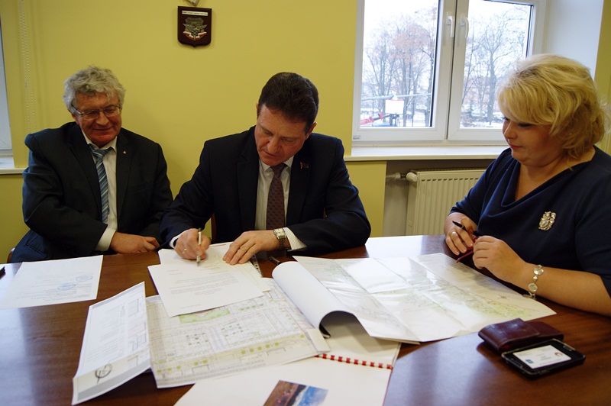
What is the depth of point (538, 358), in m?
0.792
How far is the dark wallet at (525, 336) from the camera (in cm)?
86.4
